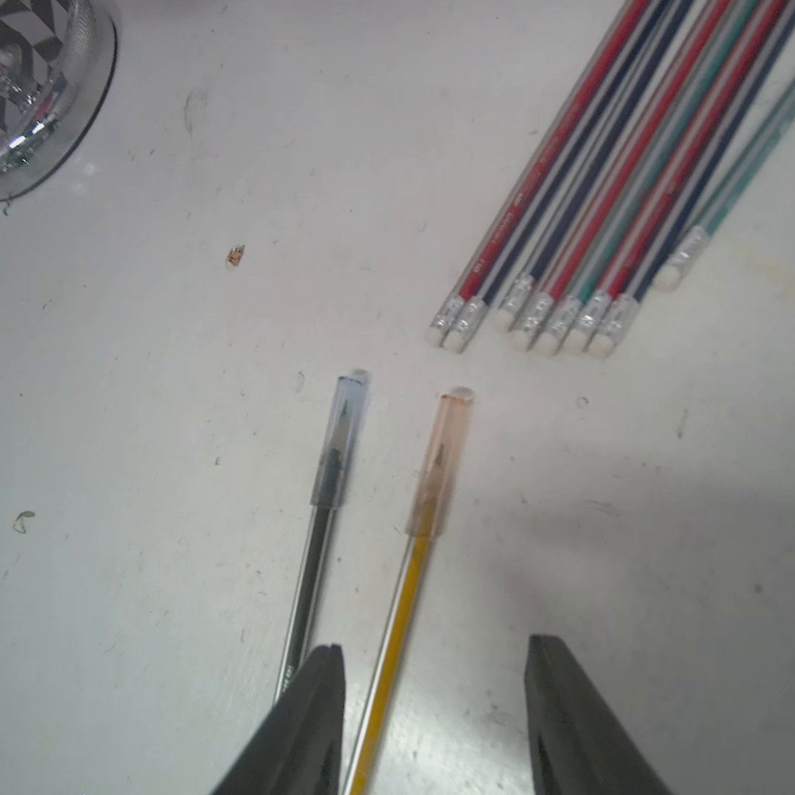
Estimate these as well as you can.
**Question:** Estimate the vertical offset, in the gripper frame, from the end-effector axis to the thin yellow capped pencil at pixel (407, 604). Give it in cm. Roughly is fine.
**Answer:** 3 centimeters down.

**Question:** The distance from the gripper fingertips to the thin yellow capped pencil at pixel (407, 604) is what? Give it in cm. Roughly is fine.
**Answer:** 5 centimeters.

